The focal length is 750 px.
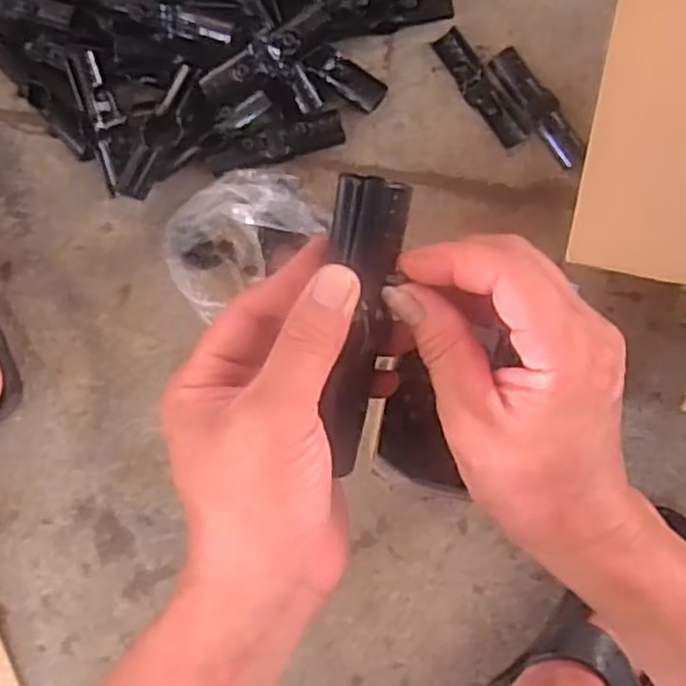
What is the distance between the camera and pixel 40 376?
2.392 feet

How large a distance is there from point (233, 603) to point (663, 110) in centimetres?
48.1

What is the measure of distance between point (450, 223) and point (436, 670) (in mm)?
409

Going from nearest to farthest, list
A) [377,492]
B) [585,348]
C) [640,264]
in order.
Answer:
1. [585,348]
2. [640,264]
3. [377,492]

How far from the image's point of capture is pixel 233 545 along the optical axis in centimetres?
28.9

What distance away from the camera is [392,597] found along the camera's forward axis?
0.713 m

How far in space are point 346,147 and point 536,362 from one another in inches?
18.82

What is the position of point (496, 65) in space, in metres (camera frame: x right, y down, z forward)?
(0.152, -0.274, 0.714)

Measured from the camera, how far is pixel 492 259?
29.1 cm

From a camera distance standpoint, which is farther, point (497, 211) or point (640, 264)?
point (497, 211)

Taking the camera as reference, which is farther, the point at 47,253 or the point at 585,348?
the point at 47,253

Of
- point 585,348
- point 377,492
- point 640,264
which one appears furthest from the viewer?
point 377,492

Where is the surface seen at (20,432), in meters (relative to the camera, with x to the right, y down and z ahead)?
(-0.295, 0.081, 0.729)

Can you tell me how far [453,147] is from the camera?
0.718 m

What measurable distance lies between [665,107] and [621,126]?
1.37 inches

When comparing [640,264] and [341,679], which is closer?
[640,264]

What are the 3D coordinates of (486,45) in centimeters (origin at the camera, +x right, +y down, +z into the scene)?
(14.4, -29.9, 72.8)

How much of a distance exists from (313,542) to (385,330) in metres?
0.097

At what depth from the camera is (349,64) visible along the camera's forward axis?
70.3 centimetres

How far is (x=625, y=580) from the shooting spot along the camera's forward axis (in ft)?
0.974

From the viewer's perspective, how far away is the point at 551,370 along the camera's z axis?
11.02 inches

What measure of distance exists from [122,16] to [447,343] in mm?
561

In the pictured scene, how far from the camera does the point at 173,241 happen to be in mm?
717
